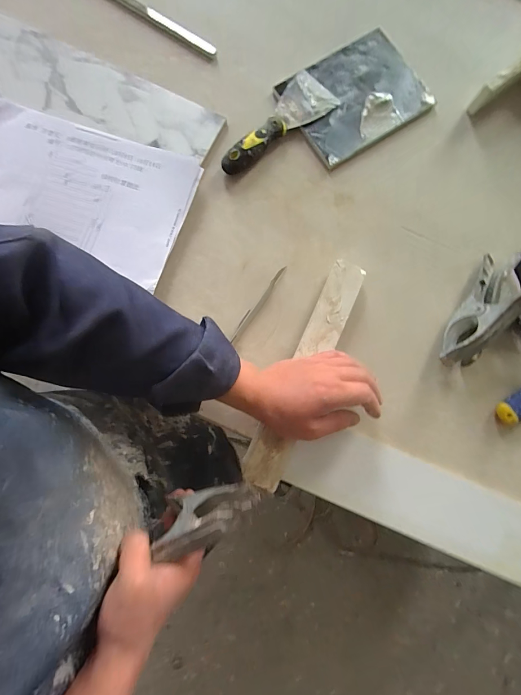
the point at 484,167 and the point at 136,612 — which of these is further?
the point at 484,167

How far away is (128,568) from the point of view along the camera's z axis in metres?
0.280

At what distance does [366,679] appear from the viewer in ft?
3.941

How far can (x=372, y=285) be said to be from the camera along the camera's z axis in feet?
1.452

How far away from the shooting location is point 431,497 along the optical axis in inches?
15.88

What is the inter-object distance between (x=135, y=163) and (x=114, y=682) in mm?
563

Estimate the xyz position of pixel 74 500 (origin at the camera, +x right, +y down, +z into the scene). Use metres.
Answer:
(-0.159, 0.131, 0.276)

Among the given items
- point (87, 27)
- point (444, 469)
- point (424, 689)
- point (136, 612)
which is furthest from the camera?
point (424, 689)

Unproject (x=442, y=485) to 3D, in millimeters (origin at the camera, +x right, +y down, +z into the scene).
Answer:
(231, 175, 408)

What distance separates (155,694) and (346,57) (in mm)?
1957

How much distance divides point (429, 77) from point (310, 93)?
0.229 metres

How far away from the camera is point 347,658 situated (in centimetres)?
121.1

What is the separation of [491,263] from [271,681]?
5.264ft

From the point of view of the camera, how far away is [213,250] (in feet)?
1.476

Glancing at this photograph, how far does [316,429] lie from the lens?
0.336 m

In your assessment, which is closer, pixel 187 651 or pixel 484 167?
pixel 484 167

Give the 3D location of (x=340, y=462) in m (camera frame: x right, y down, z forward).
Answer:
(0.101, 0.144, 0.404)

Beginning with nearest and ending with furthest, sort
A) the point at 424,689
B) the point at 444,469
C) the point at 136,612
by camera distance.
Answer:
the point at 136,612, the point at 444,469, the point at 424,689

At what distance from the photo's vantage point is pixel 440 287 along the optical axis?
17.37 inches

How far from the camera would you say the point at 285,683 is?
1.214 m

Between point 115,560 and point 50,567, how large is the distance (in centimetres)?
7.4

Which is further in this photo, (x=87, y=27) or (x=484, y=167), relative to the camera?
(x=87, y=27)

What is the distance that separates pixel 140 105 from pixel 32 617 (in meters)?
0.597
